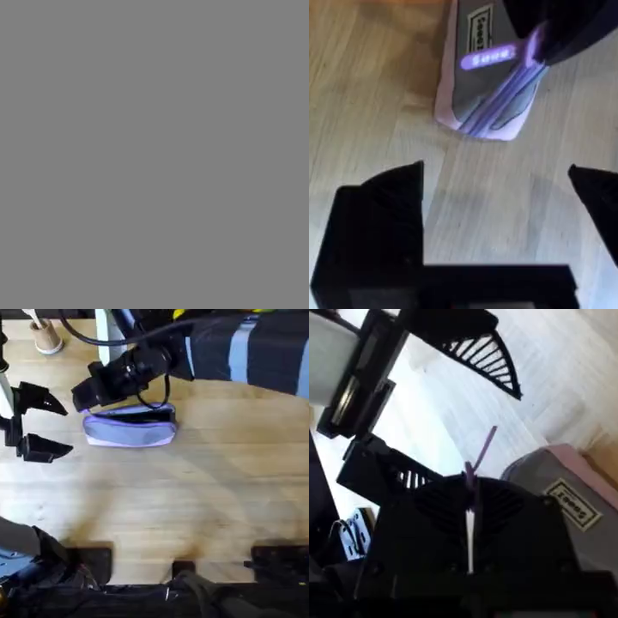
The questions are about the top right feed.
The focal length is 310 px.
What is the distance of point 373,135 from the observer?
24.7cm

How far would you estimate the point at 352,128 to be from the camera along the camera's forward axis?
9.63 inches

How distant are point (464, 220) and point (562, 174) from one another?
0.303 feet

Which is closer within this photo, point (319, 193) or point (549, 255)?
point (319, 193)

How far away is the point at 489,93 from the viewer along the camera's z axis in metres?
0.204

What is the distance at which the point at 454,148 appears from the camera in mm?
259

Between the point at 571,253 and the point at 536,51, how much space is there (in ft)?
0.588

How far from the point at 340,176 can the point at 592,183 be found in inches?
7.07

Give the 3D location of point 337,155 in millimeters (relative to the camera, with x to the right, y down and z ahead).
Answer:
(-100, 0, 238)

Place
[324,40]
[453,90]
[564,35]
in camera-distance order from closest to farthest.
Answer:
1. [564,35]
2. [453,90]
3. [324,40]

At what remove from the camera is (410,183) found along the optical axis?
5.76 inches

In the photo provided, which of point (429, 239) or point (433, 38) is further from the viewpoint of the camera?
point (433, 38)

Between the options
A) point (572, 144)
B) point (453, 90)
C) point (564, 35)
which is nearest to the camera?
point (564, 35)

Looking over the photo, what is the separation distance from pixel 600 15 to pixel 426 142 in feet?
0.530

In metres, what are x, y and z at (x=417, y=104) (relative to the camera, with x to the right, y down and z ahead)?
(-0.039, -0.042, 0.260)

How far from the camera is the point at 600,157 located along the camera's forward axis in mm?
284

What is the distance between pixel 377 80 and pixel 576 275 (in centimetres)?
22.6

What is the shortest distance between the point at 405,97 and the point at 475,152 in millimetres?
75

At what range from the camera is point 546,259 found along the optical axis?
257mm

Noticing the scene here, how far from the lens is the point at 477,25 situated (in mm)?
216

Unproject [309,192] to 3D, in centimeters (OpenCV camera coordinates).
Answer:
(-11.9, 2.9, 22.9)

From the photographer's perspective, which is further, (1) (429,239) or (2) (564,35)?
(1) (429,239)

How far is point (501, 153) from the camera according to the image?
26.6 cm
